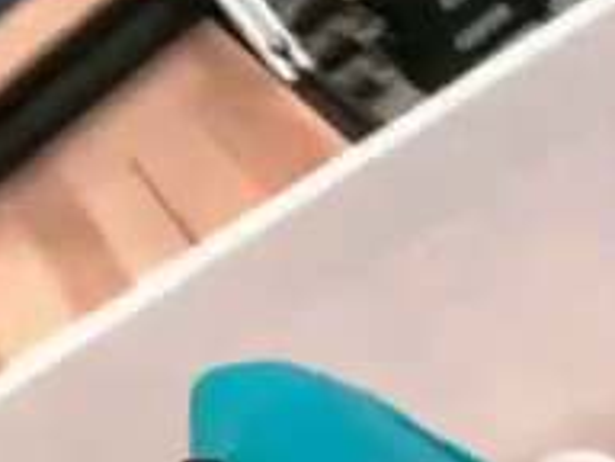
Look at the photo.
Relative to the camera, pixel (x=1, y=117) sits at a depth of 710 mm.
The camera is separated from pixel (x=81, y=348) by 194 mm.
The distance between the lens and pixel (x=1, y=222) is 667 mm.
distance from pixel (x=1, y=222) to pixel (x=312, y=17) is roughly 265 mm
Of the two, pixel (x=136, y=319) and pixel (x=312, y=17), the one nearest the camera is pixel (x=136, y=319).
